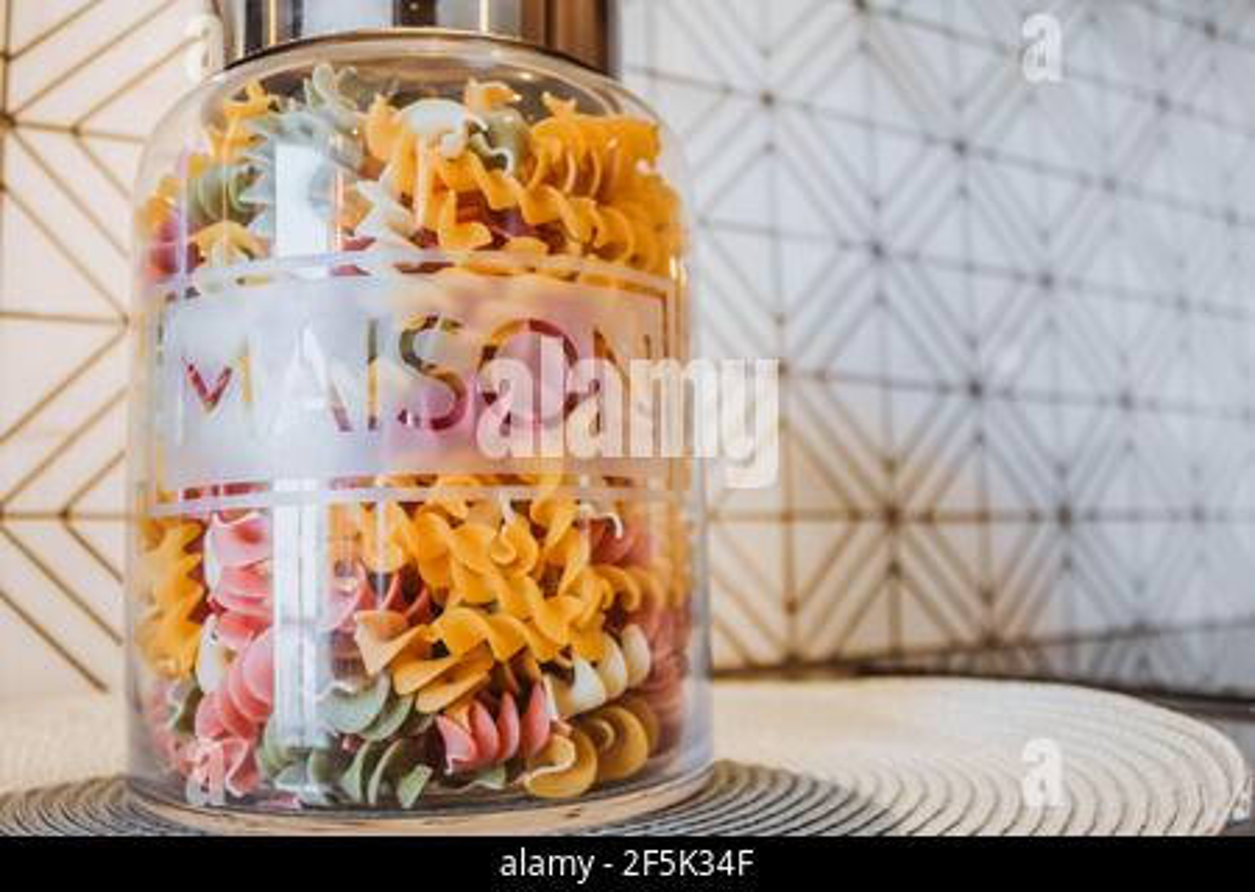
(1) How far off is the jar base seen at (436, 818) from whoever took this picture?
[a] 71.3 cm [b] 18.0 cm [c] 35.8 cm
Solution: c
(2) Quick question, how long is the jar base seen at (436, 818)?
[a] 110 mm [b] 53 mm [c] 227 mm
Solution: a
